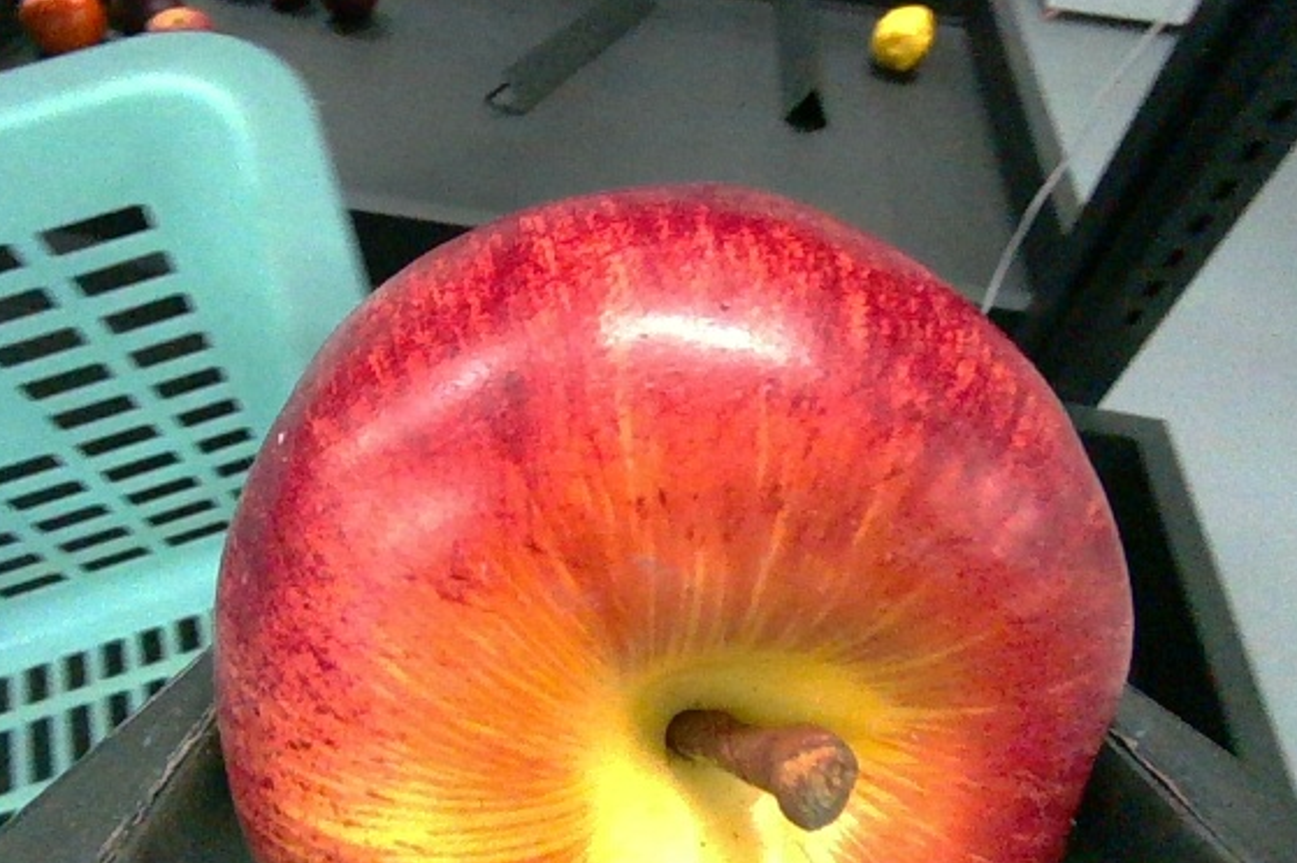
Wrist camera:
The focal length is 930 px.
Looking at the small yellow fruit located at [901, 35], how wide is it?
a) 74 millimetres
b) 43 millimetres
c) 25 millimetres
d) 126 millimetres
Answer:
a
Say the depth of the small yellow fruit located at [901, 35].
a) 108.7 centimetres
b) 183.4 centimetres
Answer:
a
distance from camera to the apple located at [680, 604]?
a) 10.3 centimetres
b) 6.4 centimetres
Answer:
b
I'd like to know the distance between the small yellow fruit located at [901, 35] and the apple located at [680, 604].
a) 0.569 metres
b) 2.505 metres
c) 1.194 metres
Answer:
c
